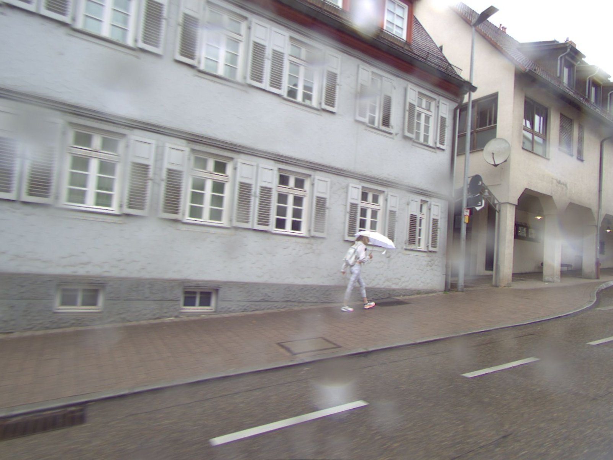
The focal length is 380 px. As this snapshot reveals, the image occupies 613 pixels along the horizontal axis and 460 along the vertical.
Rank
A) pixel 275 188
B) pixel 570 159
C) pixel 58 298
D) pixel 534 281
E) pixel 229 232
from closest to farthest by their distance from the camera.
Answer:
pixel 58 298 → pixel 229 232 → pixel 275 188 → pixel 534 281 → pixel 570 159

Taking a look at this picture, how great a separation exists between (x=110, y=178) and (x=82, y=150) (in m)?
0.65

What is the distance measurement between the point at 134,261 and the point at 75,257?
91 cm

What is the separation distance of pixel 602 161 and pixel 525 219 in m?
4.05

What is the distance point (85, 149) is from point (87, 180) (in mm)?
523

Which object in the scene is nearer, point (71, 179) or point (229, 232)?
point (71, 179)

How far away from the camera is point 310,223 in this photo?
8.83 metres

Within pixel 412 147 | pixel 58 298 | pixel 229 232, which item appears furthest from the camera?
pixel 412 147

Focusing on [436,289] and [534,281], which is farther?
[534,281]

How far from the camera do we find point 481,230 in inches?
687

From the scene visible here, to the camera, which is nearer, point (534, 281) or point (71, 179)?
point (71, 179)

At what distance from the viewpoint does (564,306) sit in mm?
8977

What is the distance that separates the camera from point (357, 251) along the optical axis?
8184mm

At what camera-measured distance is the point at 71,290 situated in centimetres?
659

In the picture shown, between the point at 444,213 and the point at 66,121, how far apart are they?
382 inches

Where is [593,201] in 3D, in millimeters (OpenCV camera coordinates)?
(12997, -1260, 17020)

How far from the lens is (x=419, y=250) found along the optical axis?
1088cm

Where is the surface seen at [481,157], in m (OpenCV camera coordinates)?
(6.56, -2.62, 14.16)

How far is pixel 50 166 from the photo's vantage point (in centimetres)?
624

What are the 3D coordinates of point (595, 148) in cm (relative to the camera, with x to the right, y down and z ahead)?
(1307, -352, 1697)

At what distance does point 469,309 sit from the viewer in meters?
8.36

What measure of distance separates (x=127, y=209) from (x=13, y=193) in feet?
5.38

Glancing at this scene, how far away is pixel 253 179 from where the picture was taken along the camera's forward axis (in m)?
8.07
